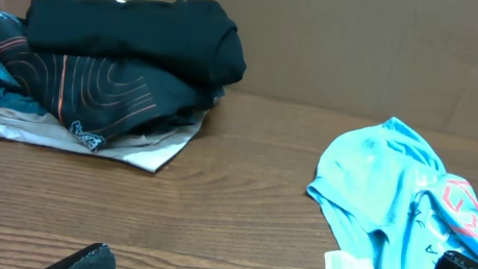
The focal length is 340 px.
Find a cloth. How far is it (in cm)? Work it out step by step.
Location: (179, 33)
Edge pixels: (30, 6), (240, 49)
Size in pixels = √((240 − 30)² + (49 − 6)²) = 214 px
Actual size ≈ 23.7 cm
Distance = focal length × actual size ÷ size in pixels = 340 × 23.7 ÷ 214 = 37.7 cm
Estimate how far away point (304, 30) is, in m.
0.56
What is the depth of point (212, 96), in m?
0.43
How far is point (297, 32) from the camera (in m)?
0.56
